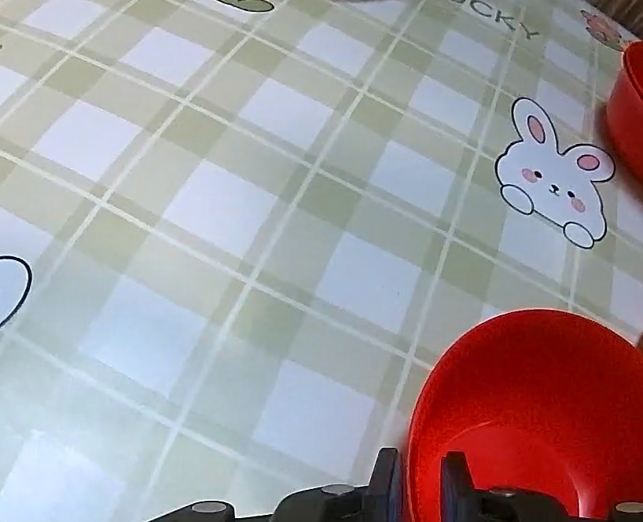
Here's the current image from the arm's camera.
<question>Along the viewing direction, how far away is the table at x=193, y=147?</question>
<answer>236 millimeters</answer>
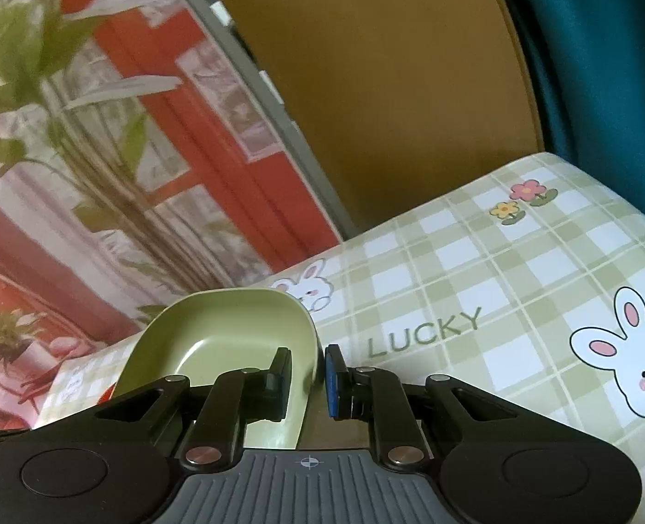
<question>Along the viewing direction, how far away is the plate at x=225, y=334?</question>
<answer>204 millimeters</answer>
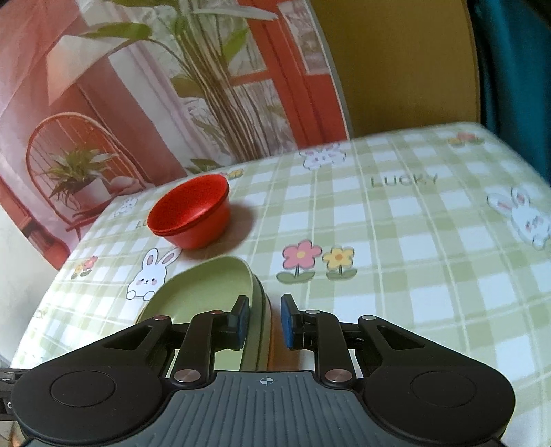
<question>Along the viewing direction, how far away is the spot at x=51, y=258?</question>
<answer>839 millimeters</answer>
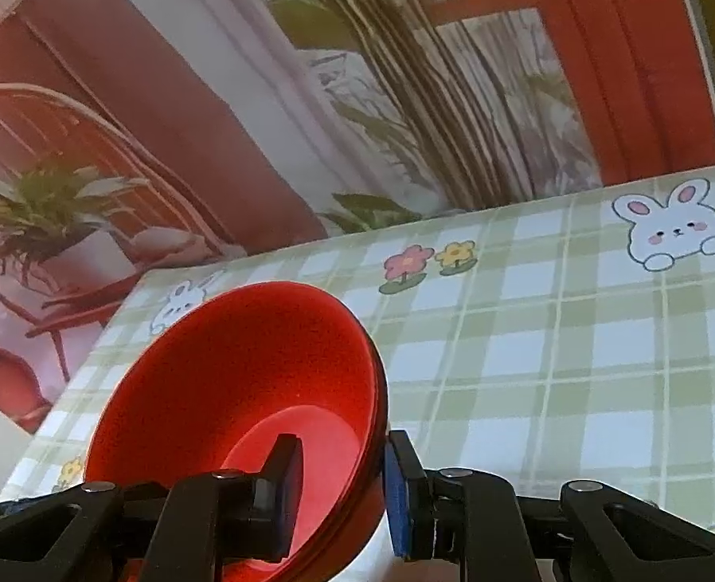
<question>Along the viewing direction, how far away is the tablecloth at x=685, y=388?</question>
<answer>264 millimeters</answer>
